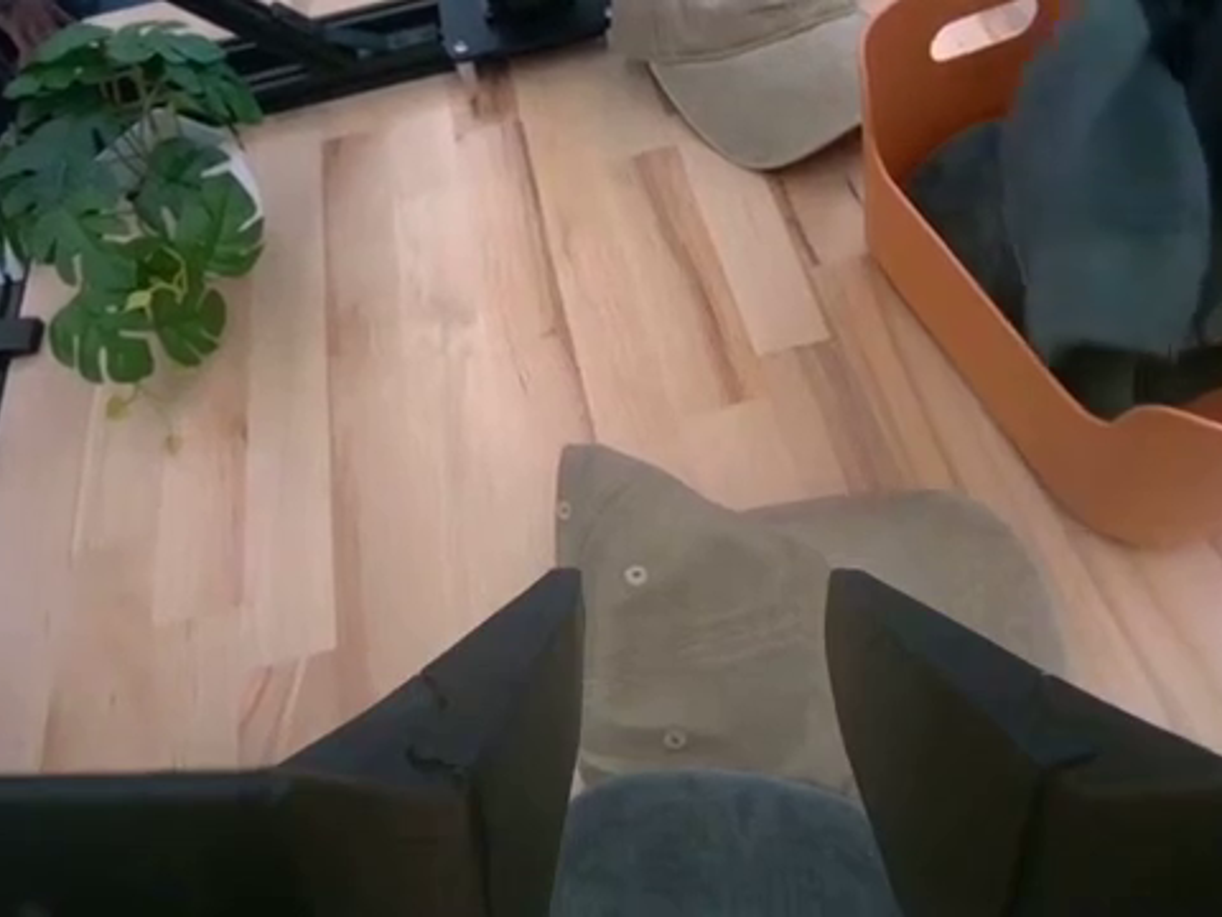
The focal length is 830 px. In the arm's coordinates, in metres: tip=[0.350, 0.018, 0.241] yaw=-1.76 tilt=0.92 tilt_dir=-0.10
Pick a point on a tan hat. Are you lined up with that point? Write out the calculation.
Tan hat: pixel (782, 599)
Where the gripper would land if lowered straight down: (739, 827)
Offset right in the image ~ 0.022 m
Offset up in the image ~ 0.078 m
Image right, in the arm's axes = (cos(yaw), sin(yaw)) = (cos(-1.76), sin(-1.76)) = (-0.188, -0.982)
Image up, in the arm's axes = (-sin(yaw), cos(yaw)) = (0.982, -0.188)
Move = offset right * image right + offset up * image up = 0.022 * (-0.188, -0.982) + 0.078 * (0.982, -0.188) = (0.072, -0.036) m
Target = tip + move = (0.350, 0.018) + (0.072, -0.036) = (0.422, -0.018) m
Distance to move = sqrt(0.072**2 + (-0.036)**2) = 0.080 m
Lined up (within 0.02 m)? 0.080 >= 0.02, so no
